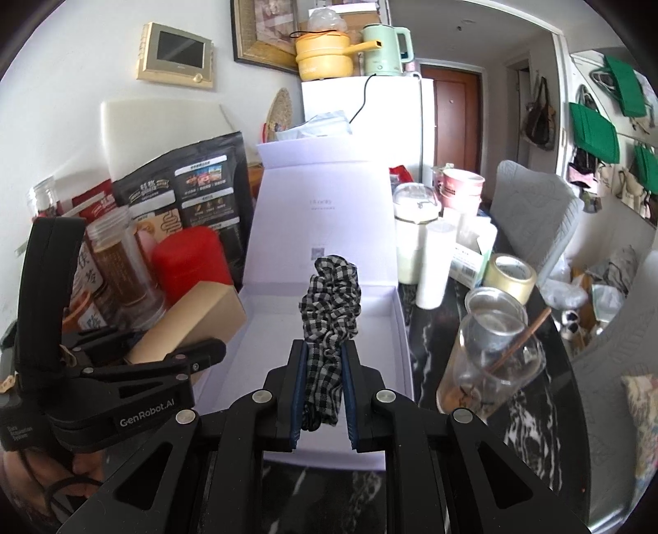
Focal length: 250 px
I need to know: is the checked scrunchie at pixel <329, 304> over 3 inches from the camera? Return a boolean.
True
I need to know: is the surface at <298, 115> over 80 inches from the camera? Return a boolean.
False
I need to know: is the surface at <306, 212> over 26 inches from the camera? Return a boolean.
False
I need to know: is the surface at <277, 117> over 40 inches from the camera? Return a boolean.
False
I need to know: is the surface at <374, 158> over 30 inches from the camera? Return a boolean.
False
